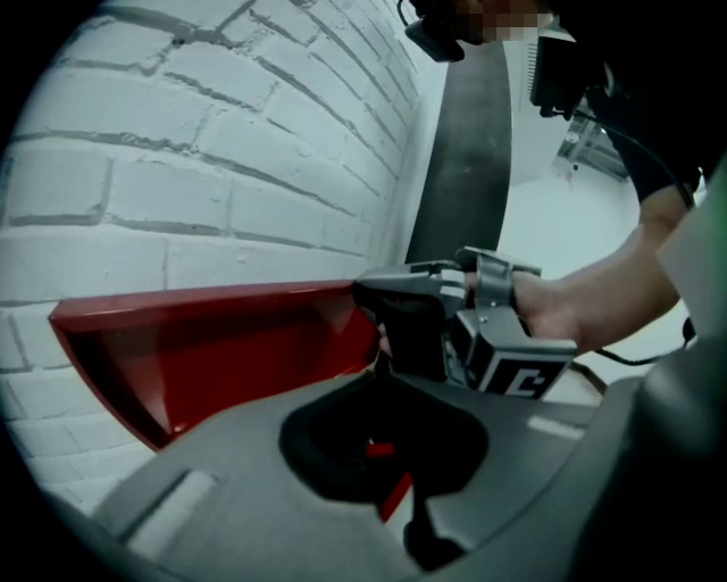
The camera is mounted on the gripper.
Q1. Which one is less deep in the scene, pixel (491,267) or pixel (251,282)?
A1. It looks like pixel (491,267) is nearer.

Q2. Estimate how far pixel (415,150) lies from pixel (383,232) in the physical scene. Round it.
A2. roughly 9 inches

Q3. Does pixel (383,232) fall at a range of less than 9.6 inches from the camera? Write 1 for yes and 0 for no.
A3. 0

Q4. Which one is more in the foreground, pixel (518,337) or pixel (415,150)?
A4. It looks like pixel (518,337) is nearer.

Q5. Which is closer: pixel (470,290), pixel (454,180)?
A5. That would be pixel (470,290).

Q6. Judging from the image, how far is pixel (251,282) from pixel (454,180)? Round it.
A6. Approximately 18 inches.

